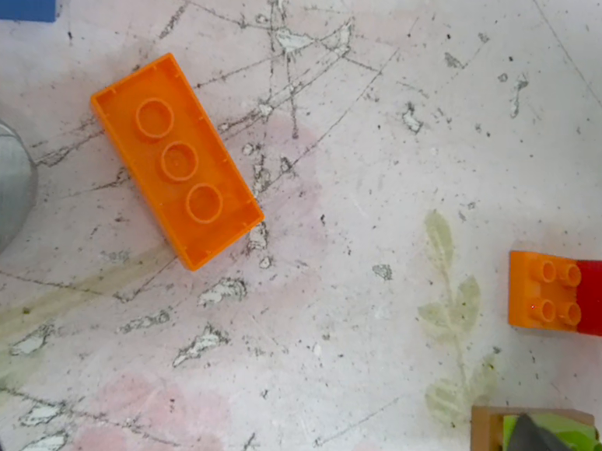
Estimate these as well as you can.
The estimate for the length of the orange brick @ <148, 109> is 6.3 centimeters.
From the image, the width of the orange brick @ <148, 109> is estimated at 3.2 centimeters.
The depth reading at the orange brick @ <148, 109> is 17.8 centimeters.
